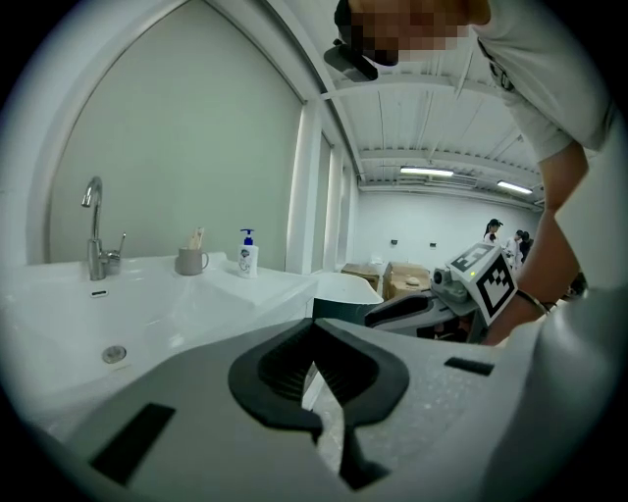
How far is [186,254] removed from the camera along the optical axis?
0.42 meters

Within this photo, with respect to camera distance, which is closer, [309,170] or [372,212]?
[309,170]

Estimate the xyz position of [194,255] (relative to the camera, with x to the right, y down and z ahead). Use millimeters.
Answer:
(-420, 26, 446)

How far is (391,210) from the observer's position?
392.5 centimetres

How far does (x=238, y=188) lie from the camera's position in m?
0.87

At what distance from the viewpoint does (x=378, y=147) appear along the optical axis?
2.61 meters

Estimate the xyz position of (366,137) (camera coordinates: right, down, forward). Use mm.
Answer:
(1062, -2153, 2363)

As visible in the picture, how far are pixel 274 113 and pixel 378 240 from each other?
13.051 ft

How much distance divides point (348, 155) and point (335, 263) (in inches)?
89.63

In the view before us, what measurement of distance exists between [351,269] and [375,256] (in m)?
2.39

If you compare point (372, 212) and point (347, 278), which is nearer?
point (347, 278)

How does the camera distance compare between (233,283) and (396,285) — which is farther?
(396,285)

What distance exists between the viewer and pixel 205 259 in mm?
585

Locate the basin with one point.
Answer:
(148, 315)

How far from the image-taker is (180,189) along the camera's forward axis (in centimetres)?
53.1

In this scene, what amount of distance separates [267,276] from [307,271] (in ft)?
3.66

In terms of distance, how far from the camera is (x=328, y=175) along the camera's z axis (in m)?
2.33

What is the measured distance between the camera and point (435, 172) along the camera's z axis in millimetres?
2387
